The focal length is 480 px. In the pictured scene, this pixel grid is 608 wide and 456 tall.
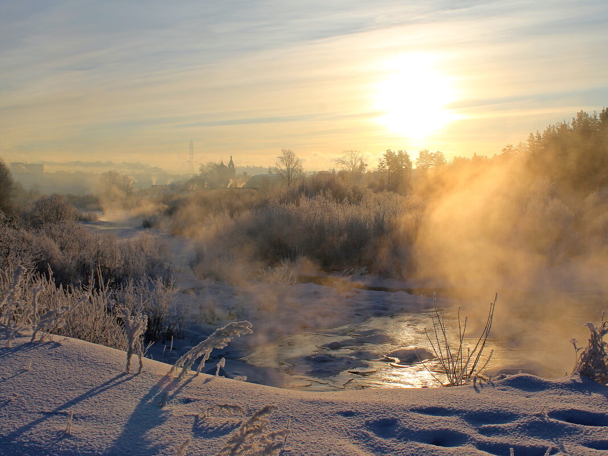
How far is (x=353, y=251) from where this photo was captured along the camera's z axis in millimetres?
11945

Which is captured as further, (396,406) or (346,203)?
(346,203)

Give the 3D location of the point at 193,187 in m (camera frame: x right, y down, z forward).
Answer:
(-17.02, -6.28, 74.96)

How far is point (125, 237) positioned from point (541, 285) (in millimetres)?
15432

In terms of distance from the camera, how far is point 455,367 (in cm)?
387

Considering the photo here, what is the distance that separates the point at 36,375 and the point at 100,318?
234 centimetres

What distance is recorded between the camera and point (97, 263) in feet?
31.3

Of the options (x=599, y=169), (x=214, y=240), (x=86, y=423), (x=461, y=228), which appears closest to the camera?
(x=86, y=423)

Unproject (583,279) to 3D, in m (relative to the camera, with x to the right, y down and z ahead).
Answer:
(5.67, 1.04, 9.70)

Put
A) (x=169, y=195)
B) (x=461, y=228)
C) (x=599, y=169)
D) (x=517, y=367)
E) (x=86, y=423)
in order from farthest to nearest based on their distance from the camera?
(x=169, y=195)
(x=599, y=169)
(x=461, y=228)
(x=517, y=367)
(x=86, y=423)

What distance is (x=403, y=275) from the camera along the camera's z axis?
10261mm

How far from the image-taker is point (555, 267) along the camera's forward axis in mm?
10653

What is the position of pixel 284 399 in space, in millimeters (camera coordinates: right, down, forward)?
(-105, 914, 2575)

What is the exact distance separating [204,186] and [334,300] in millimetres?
69881

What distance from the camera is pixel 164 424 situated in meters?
2.15

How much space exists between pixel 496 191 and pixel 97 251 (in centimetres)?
1316

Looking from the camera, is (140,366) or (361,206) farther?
(361,206)

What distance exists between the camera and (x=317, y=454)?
6.36 feet

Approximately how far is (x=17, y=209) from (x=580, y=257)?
25935 millimetres

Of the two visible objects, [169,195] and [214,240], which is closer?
[214,240]

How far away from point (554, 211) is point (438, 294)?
6.39 metres

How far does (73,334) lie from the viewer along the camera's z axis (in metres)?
4.71

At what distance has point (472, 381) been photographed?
3.53m
